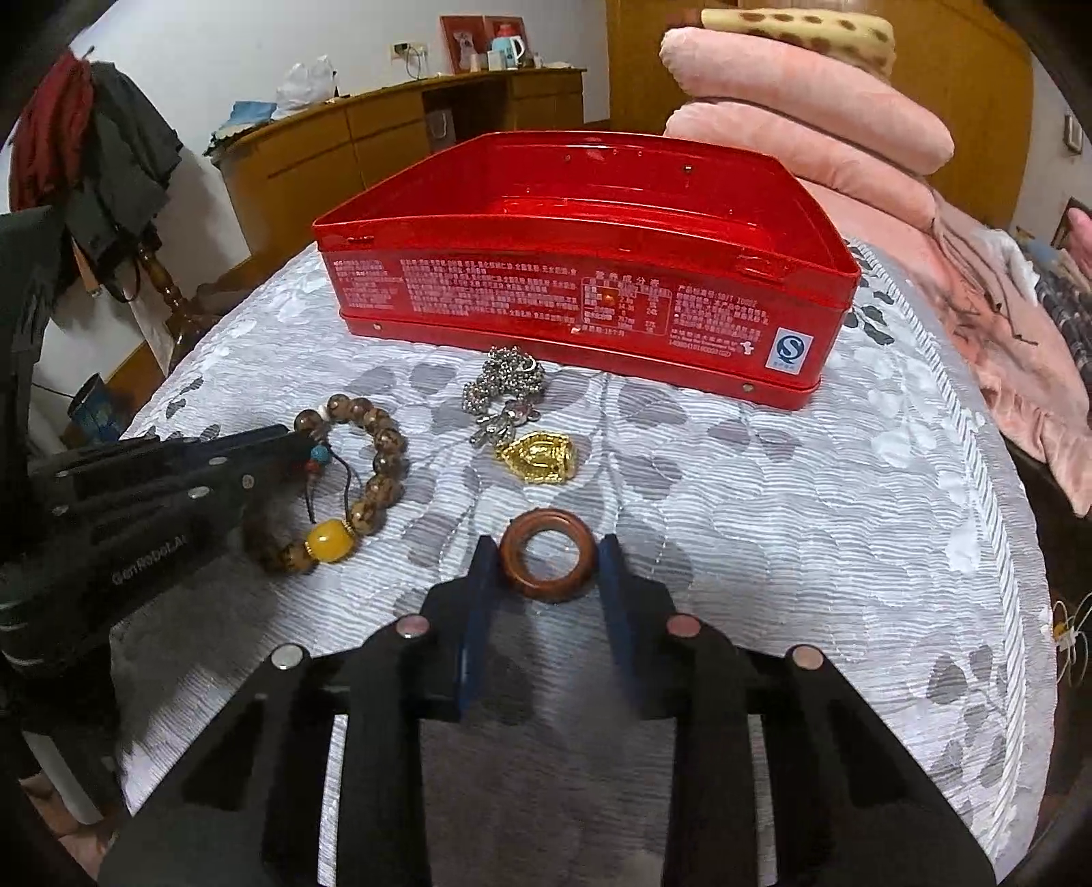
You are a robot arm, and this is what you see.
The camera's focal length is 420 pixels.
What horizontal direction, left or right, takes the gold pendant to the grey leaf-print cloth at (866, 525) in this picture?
right
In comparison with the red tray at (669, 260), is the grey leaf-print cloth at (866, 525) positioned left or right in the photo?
right
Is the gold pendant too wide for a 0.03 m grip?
no
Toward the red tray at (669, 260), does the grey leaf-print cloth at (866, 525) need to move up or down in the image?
up
